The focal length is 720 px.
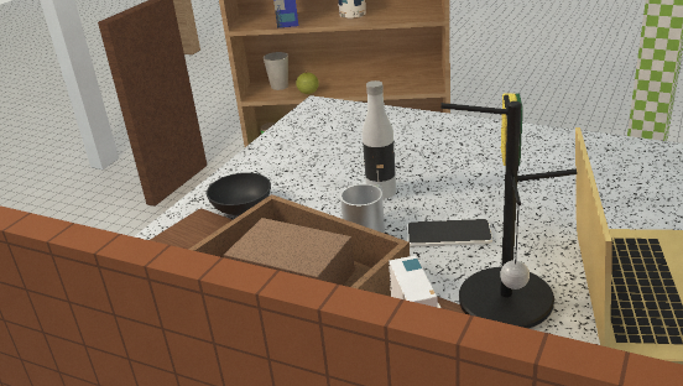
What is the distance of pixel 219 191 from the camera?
1449 millimetres

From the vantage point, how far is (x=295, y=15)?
2306 mm

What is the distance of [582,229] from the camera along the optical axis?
115.6 cm

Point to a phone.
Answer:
(449, 233)

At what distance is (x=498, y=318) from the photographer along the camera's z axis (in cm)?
106.4

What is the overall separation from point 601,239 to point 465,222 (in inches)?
16.03

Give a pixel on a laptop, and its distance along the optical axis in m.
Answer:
[661, 288], 1.090 m

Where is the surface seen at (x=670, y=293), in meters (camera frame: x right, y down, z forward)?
(0.507, 0.156, 1.079)

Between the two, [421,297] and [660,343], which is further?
[660,343]

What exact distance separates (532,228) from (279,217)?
0.462m

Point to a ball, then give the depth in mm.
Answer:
(515, 275), 959 mm

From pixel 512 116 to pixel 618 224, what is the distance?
1.478ft

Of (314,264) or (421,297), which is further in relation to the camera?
(314,264)

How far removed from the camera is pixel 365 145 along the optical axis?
4.501ft

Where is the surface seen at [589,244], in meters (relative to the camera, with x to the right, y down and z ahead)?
(0.374, 0.077, 1.062)

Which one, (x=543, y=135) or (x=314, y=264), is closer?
(x=314, y=264)

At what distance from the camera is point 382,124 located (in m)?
1.346

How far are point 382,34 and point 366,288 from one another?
1.560 m

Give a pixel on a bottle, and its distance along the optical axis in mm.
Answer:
(379,142), 1355 mm

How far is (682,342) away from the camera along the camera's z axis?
38.88 inches

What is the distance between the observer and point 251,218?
1276 mm
